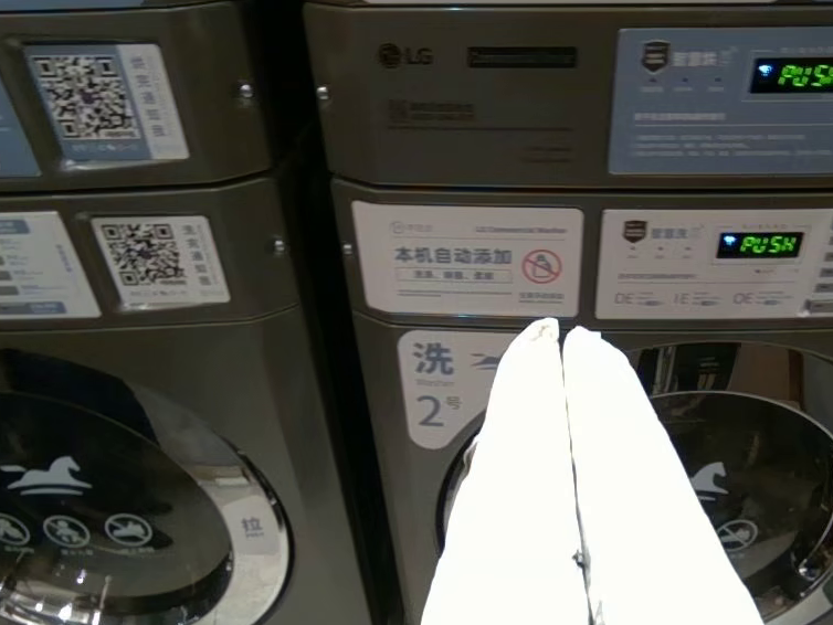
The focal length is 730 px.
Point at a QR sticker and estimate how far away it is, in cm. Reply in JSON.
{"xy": [83, 85], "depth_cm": 53.7}
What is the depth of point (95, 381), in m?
0.727
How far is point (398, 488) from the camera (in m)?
0.826
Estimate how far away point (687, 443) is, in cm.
77.3
